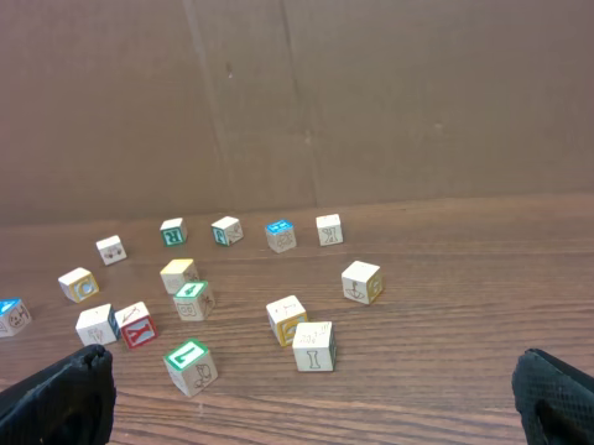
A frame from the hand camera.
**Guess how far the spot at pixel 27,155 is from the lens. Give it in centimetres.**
about 79.5 cm

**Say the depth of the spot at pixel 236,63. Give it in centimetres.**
about 59.6 cm

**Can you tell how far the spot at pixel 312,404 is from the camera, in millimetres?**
about 310 mm

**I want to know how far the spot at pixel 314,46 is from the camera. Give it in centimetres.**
about 55.4 cm

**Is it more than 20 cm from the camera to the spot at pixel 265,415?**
yep

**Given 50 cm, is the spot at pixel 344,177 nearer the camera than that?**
nope

